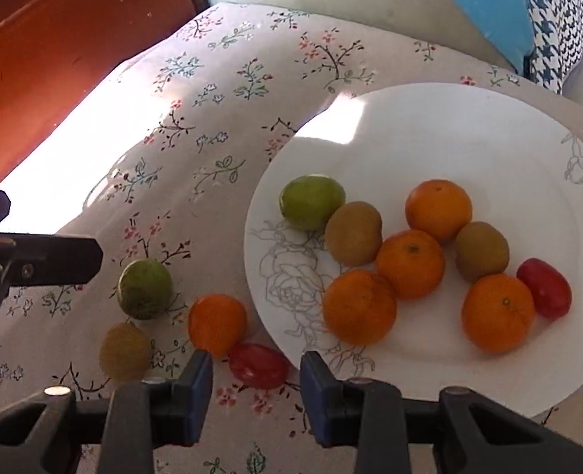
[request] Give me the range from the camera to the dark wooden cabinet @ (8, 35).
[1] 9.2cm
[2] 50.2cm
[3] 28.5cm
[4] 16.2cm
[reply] [3]
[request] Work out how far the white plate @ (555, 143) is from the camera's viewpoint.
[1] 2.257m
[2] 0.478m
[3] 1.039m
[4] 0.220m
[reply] [4]
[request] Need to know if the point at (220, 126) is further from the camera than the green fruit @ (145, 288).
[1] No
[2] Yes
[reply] [2]
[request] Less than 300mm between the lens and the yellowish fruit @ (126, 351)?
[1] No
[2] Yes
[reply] [2]
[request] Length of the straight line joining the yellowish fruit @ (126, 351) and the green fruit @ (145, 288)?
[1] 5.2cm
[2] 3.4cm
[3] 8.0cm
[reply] [2]
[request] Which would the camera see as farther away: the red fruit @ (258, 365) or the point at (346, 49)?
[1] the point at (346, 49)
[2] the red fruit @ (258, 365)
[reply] [1]
